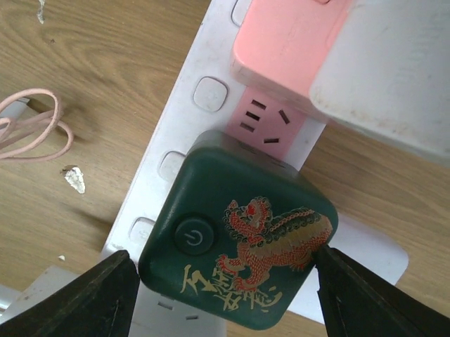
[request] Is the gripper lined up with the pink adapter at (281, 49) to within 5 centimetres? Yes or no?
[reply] No
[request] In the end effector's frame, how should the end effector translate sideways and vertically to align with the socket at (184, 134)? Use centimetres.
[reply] 2.2 centimetres to the left, 2.6 centimetres up
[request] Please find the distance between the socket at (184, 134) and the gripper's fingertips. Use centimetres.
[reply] Around 7.0 centimetres
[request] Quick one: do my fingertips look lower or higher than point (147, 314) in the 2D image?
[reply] Higher
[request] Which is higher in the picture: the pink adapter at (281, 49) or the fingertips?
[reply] The pink adapter at (281, 49)
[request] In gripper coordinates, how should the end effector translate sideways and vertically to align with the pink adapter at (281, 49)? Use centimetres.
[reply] 1.4 centimetres to the right, 6.8 centimetres up
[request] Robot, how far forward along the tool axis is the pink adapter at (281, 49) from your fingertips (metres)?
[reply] Around 0.009 metres
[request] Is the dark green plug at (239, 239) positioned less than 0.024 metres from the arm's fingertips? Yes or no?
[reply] Yes
